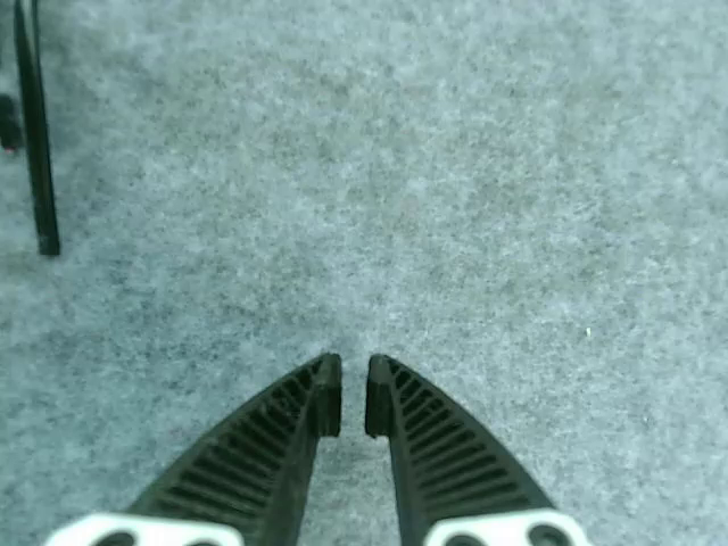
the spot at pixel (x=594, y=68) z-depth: 14.6 cm.
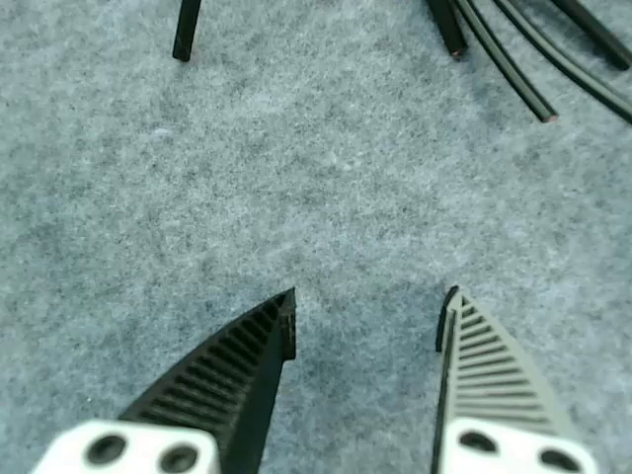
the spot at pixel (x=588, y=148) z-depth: 12.1 cm.
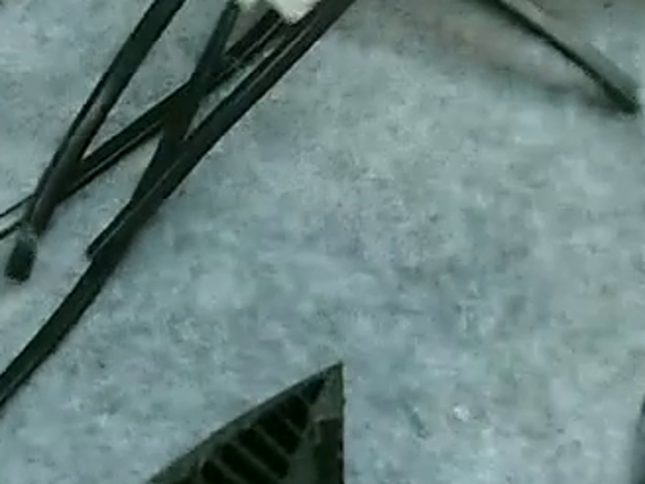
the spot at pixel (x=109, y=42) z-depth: 21.9 cm.
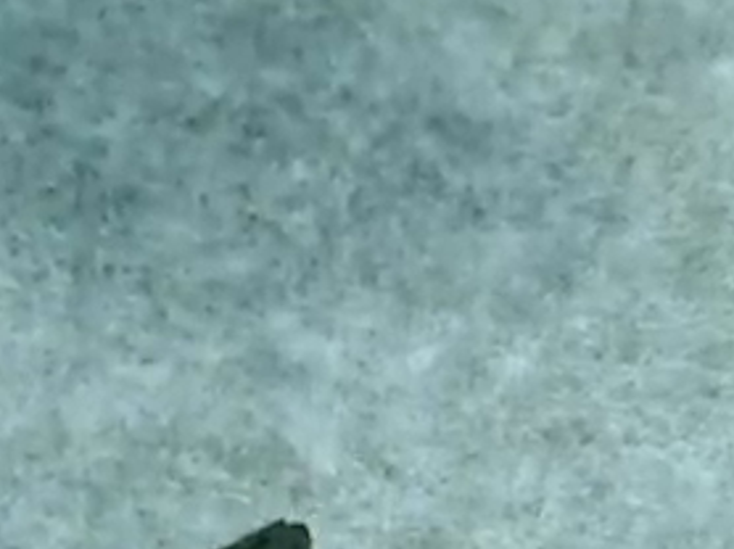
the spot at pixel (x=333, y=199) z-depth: 14.7 cm.
